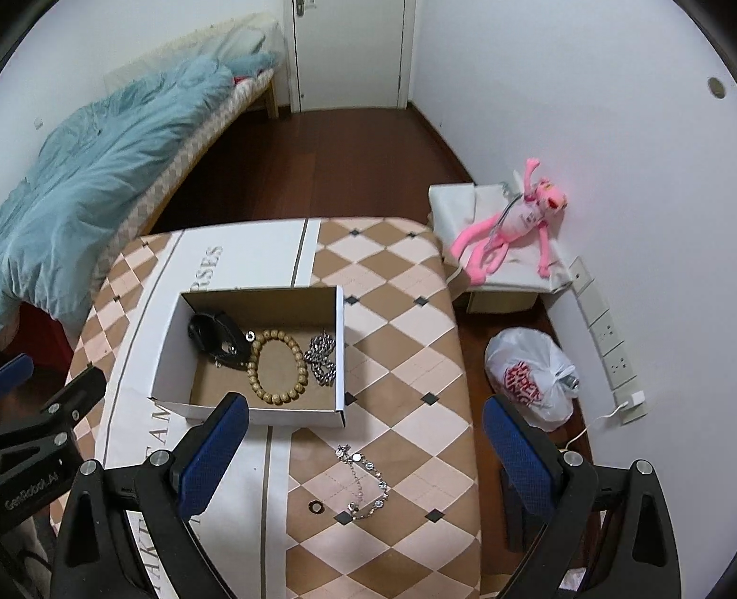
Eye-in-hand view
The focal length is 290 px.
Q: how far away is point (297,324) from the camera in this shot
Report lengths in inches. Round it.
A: 13 in.
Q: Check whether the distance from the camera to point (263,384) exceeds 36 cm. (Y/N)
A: N.
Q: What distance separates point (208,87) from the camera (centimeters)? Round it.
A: 81 cm.
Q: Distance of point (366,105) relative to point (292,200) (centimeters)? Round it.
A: 146 cm.
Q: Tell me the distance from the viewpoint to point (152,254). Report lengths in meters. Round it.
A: 0.40 m.
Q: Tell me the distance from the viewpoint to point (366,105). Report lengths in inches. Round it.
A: 80 in.
